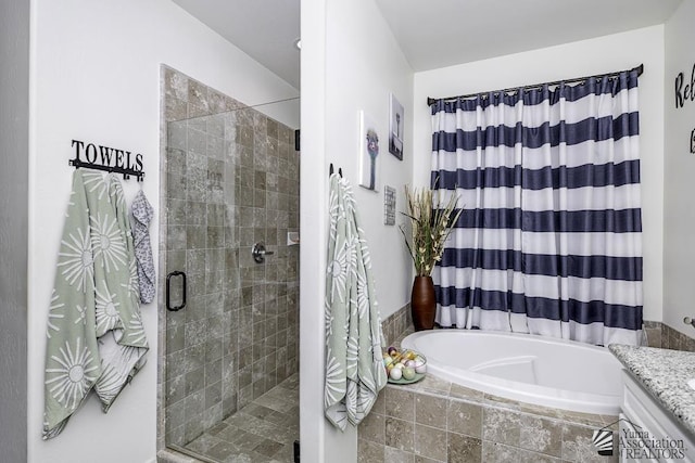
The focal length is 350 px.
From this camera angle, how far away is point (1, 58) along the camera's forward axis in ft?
4.51

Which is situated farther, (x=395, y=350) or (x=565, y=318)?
(x=565, y=318)

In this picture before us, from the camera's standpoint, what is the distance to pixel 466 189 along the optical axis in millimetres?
2477

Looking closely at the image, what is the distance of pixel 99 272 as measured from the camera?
1.43m

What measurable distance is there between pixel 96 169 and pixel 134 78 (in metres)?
0.51

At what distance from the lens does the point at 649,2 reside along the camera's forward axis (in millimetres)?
1857

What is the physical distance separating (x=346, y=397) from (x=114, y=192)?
133cm

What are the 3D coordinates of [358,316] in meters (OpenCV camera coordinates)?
(0.05, 0.35, 1.42)

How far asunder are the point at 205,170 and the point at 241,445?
1488 mm

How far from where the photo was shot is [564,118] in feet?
7.19

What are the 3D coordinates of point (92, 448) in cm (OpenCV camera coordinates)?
(-109, 93, 148)

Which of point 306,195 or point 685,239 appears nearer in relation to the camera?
point 306,195

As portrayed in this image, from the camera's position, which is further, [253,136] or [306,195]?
[253,136]

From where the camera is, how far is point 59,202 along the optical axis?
1363 millimetres

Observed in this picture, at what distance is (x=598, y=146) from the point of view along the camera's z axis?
2.13m

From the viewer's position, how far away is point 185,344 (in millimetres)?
1889

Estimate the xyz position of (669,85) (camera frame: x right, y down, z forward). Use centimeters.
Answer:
(184, -84, 198)

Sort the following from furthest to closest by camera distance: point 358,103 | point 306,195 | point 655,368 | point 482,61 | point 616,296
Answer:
point 482,61 → point 616,296 → point 358,103 → point 306,195 → point 655,368

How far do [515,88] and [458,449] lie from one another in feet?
7.19

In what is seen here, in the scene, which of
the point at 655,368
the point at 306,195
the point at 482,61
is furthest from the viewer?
the point at 482,61

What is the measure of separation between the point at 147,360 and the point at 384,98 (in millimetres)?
1936

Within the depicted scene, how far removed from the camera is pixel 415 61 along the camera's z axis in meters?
2.52

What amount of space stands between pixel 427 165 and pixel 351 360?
177cm
